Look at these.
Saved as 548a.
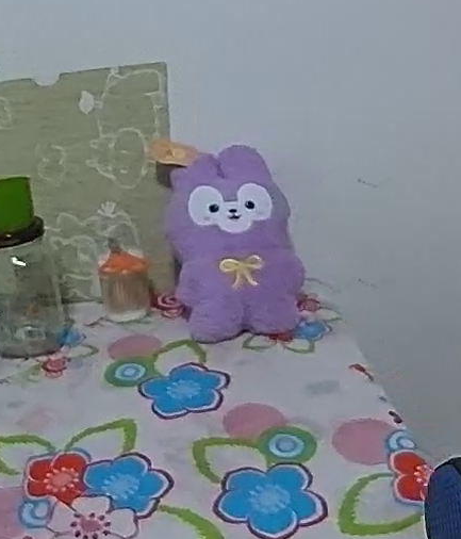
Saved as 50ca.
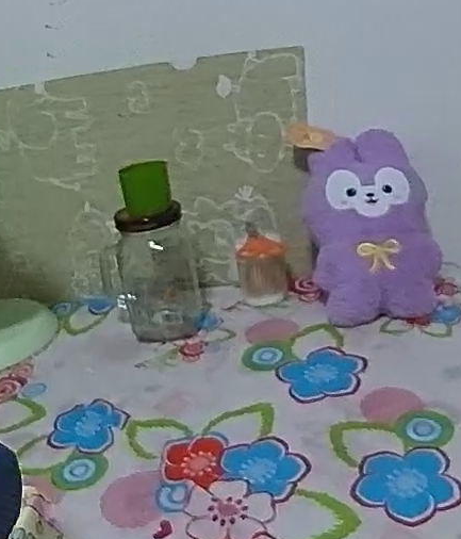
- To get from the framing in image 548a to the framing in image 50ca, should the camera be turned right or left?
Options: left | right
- left
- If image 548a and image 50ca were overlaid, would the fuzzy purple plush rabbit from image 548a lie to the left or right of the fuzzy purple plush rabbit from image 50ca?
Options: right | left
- left
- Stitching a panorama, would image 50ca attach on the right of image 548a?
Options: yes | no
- no
